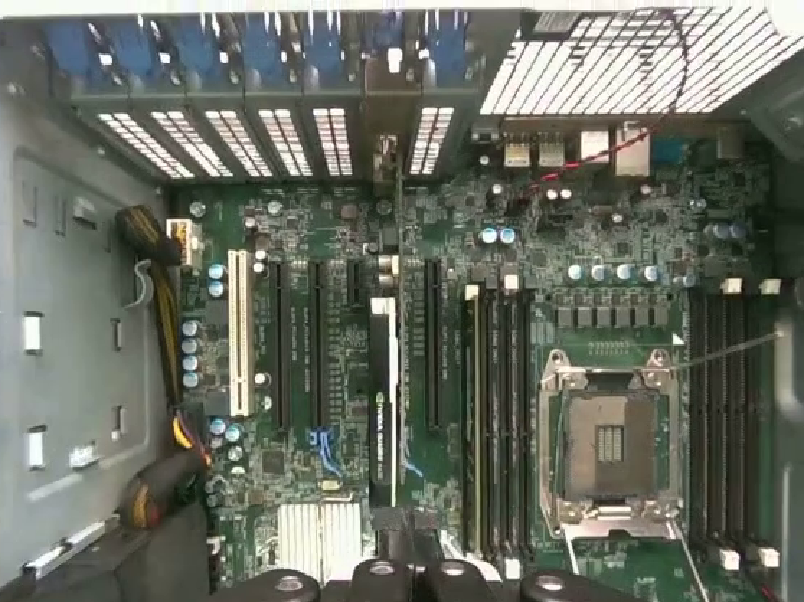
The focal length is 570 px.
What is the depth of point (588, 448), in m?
0.305
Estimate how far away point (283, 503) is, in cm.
30.6
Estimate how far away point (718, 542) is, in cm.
30.2
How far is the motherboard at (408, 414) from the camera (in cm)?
30.9
